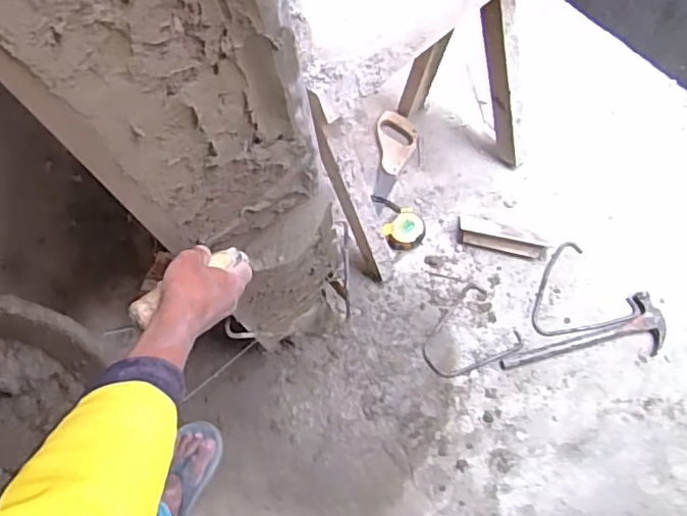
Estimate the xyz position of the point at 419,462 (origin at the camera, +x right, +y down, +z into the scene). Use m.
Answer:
(0.141, 0.380, 1.105)

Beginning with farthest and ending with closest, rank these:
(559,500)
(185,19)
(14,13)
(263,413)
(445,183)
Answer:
(445,183) → (263,413) → (559,500) → (185,19) → (14,13)

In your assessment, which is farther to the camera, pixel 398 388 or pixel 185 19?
pixel 398 388

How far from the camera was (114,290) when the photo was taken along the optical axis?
127.1 cm

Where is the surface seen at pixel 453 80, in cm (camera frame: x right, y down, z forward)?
(23.8, -38.7, 129.3)

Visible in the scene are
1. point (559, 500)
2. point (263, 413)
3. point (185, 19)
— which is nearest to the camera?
point (185, 19)

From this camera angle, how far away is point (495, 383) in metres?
1.149

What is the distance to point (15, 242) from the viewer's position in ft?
4.339

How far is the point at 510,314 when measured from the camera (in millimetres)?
1194

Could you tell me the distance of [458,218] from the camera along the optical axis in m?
1.259

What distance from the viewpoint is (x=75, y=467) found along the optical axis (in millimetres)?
349

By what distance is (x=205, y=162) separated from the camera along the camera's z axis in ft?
1.783

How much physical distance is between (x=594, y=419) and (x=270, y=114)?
88.4 cm

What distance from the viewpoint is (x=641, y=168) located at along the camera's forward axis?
1300mm

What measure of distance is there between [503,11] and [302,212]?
1.854 ft

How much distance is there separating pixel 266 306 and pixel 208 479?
42.1 cm

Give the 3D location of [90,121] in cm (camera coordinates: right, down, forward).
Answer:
(-17.4, -9.4, 40.8)

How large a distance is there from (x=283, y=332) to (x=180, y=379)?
1.848 ft

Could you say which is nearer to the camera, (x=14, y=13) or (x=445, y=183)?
(x=14, y=13)

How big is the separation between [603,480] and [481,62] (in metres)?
0.848

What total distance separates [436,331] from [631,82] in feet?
2.421

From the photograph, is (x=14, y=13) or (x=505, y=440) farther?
(x=505, y=440)

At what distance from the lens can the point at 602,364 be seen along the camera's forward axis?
1.144m
